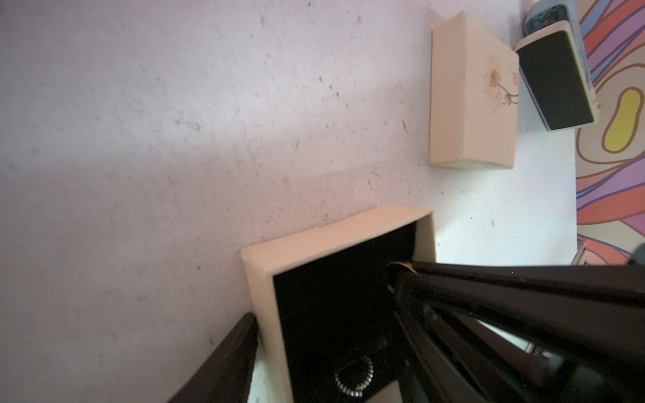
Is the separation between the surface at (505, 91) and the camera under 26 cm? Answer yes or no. yes
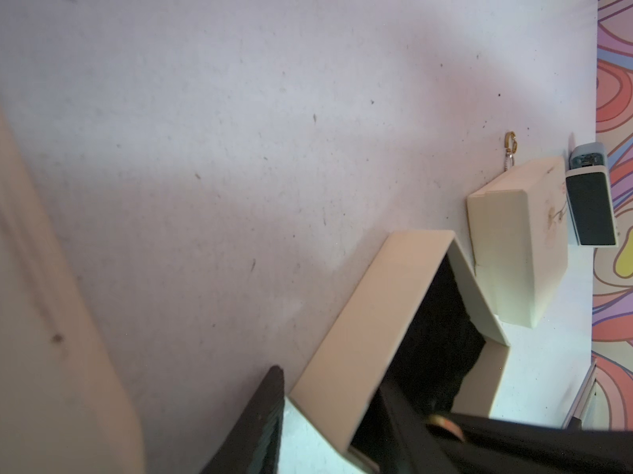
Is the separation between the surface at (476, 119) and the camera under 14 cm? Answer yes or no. no
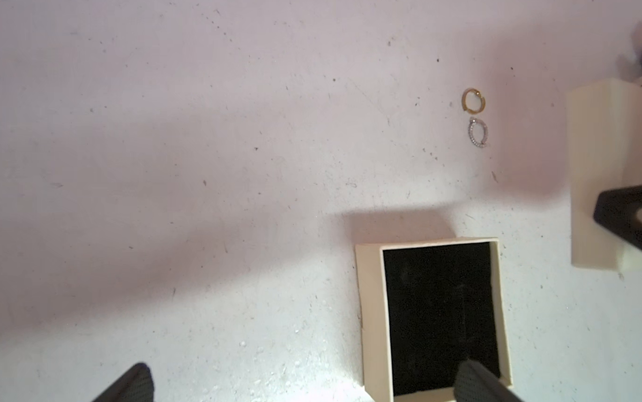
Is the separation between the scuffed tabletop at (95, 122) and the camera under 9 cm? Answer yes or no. no
